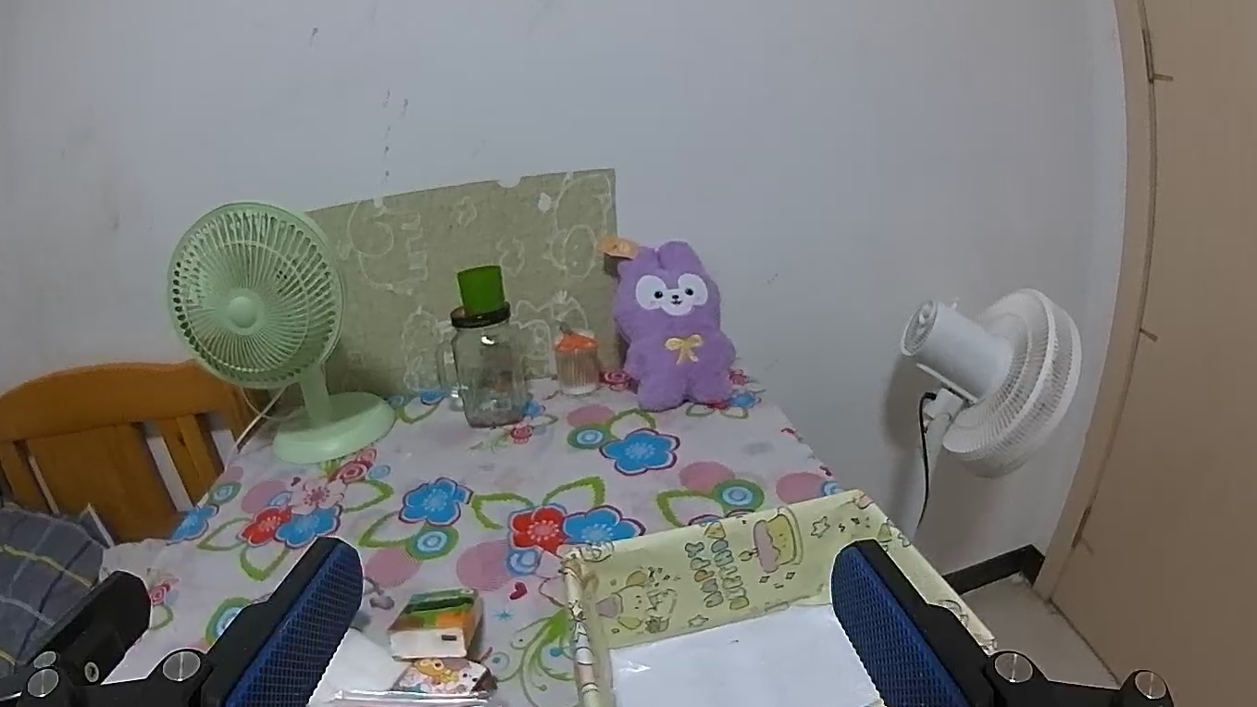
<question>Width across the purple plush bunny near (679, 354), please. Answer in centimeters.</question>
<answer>My estimate is 12.0 cm.</answer>
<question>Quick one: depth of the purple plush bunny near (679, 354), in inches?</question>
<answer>Looks like 26.3 in.</answer>
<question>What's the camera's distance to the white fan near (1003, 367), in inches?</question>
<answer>Estimated at 25.6 in.</answer>
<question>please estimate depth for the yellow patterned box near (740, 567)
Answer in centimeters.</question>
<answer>Roughly 33.2 cm.</answer>
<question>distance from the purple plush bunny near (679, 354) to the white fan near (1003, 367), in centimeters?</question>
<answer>47.3 cm</answer>
